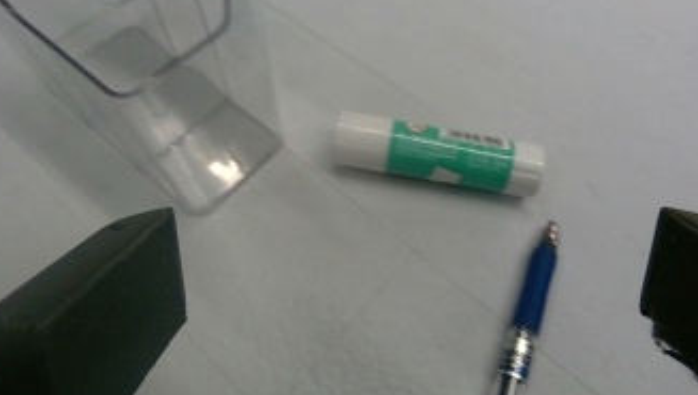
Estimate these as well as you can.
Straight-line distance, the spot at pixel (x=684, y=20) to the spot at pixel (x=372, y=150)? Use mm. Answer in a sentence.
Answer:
In the real scene, the spot at pixel (x=684, y=20) and the spot at pixel (x=372, y=150) are separated by 234 millimetres, point to point.
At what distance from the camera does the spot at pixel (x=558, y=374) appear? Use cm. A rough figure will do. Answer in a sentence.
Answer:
The spot at pixel (x=558, y=374) appears at a camera distance of 19 centimetres.
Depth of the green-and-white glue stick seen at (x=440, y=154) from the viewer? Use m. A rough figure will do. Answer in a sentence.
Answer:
Looking through the camera, the green-and-white glue stick seen at (x=440, y=154) is about 0.21 metres away.
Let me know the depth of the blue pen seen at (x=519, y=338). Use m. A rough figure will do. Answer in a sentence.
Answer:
Seen from the camera, the blue pen seen at (x=519, y=338) lies at a depth of 0.19 metres.
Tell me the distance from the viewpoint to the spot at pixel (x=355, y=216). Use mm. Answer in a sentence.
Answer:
The distance between the lens and the spot at pixel (x=355, y=216) is 220 millimetres.
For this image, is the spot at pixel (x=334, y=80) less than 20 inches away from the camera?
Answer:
yes
